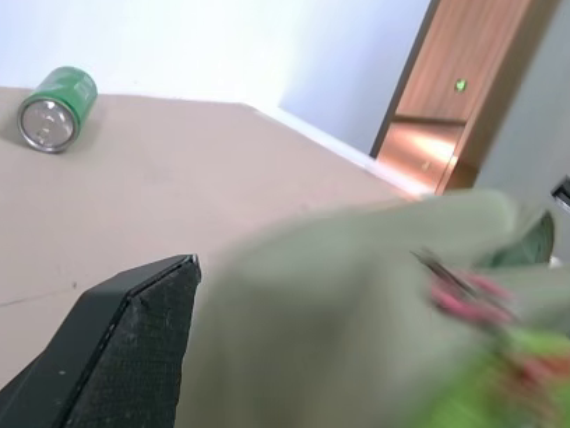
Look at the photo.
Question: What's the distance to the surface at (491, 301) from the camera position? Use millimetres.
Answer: Approximately 148 mm.

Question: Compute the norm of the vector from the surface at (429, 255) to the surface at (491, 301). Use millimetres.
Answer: ~25 mm

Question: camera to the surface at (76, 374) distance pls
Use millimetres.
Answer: It's about 66 mm away.

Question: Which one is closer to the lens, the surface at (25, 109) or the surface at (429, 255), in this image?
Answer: The surface at (429, 255) is nearer the lens.

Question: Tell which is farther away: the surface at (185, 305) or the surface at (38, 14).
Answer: The surface at (38, 14) is deeper.

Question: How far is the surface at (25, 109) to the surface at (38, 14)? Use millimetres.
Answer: Roughly 220 mm.

